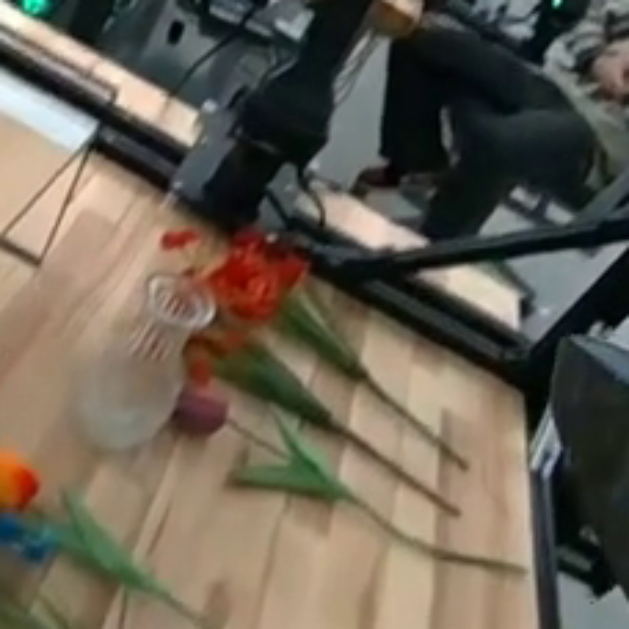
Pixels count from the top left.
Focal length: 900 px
How far away does the orange flower @ (x=6, y=481) sit from the point where this was shot?
A. 108.4 cm
B. 55.4 cm
B.
To grasp the vase @ (x=133, y=379), what opening width is needed?
A. 6.1 cm
B. 26.4 cm
C. 12.6 cm
D. 2.9 cm
A.
How far would I have to move to get from the stem @ (x=177, y=605) to the vase @ (x=133, y=379) in a straight line?
A. 14.7 cm
B. 9.4 cm
A.
